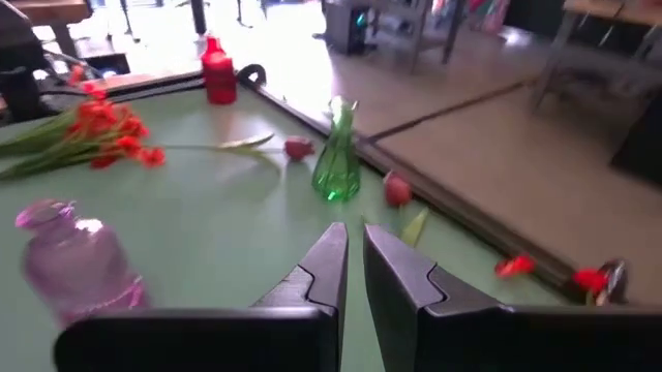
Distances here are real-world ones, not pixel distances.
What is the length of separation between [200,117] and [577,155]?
2511 millimetres

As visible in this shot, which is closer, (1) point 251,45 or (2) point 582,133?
(2) point 582,133

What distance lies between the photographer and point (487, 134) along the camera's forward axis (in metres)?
2.40

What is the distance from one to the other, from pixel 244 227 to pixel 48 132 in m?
0.37

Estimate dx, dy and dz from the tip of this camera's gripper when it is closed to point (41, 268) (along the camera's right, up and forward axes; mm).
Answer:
(-210, -41, 121)

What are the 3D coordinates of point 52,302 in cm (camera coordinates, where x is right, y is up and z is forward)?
(-20.5, -8.9, 24.7)

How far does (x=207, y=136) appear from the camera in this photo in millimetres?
551

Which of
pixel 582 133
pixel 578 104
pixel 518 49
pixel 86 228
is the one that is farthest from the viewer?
pixel 518 49

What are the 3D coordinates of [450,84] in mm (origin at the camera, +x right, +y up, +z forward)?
(1147, 932, 3154)

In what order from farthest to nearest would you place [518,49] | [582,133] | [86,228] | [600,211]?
[518,49] → [582,133] → [600,211] → [86,228]

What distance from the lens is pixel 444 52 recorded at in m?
3.58

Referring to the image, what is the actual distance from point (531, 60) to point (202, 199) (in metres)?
4.48

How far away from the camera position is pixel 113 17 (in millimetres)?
3292

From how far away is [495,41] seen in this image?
445.0 cm

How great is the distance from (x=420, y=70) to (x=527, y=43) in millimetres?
2113

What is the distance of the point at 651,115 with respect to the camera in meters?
1.88

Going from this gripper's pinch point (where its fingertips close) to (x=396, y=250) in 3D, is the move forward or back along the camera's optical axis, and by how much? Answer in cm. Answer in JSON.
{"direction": "back", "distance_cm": 2.7}

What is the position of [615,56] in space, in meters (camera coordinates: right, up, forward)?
(1.856, 0.818, 2.147)

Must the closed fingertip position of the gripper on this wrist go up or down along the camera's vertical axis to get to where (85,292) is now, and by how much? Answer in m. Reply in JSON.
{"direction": "down", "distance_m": 0.064}

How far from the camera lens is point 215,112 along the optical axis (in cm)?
62.6

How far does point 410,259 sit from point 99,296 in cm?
27.5

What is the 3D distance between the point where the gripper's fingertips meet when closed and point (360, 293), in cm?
23.9

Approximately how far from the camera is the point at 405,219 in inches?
16.39

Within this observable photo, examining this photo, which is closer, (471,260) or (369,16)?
(471,260)

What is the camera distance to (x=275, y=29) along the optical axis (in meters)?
4.16

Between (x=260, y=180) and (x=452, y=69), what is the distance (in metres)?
3.51

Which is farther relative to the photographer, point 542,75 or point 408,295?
point 542,75
